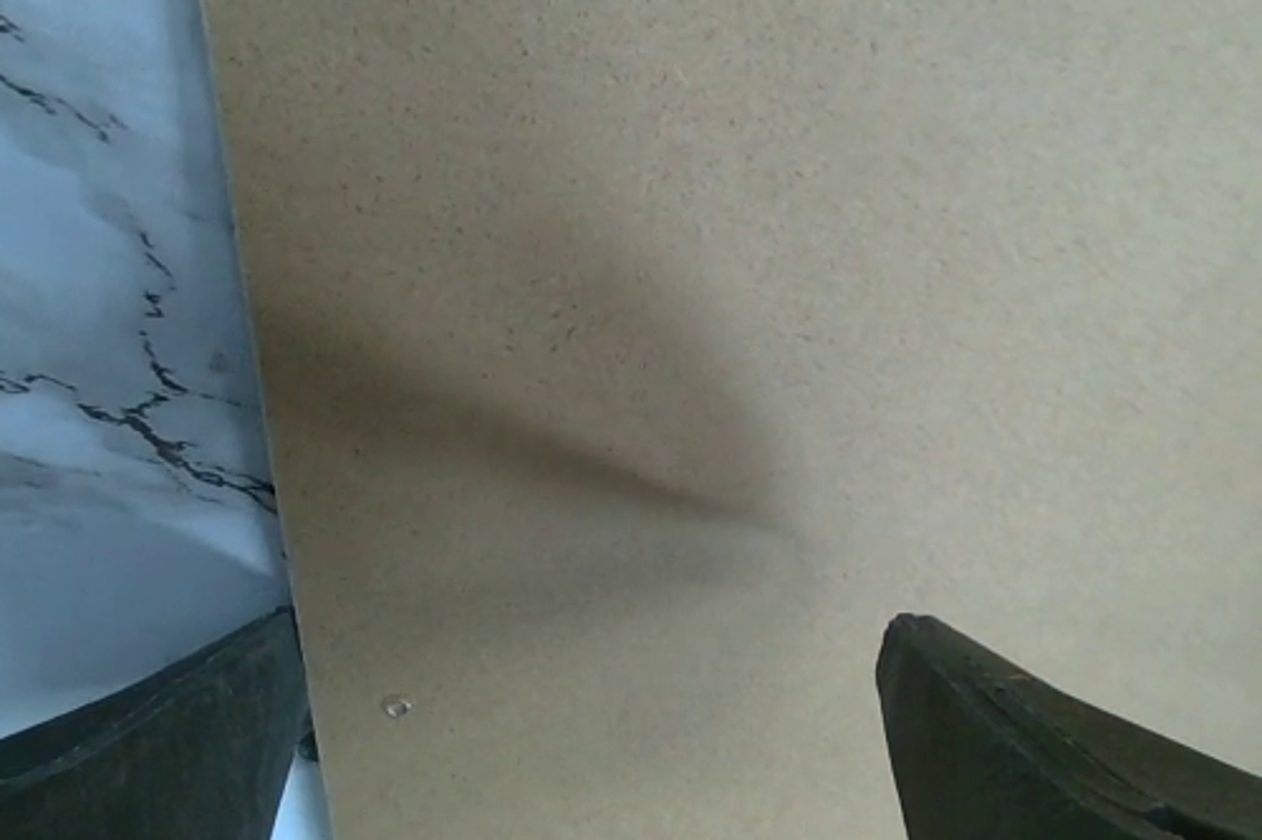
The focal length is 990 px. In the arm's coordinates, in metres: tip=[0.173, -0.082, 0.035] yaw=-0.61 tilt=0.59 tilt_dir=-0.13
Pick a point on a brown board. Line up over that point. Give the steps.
Brown board: pixel (758, 276)
Going straight down, the gripper lands at: (551, 576)
Offset right in the image: about 0.035 m
Offset up in the image: about 0.045 m
Image right, in the arm's axes = (cos(yaw), sin(yaw)) = (cos(-0.61), sin(-0.61)) = (0.820, -0.573)
Image up, in the arm's axes = (-sin(yaw), cos(yaw)) = (0.573, 0.820)
Move = offset right * image right + offset up * image up = 0.035 * (0.820, -0.573) + 0.045 * (0.573, 0.820) = (0.054, 0.017) m
Goal = tip + move = (0.173, -0.082) + (0.054, 0.017) = (0.227, -0.065) m
Length of the move = sqrt(0.054^2 + 0.017^2) = 0.057 m
Lined up already (within 0.02 m)? 0.057 >= 0.02, so no
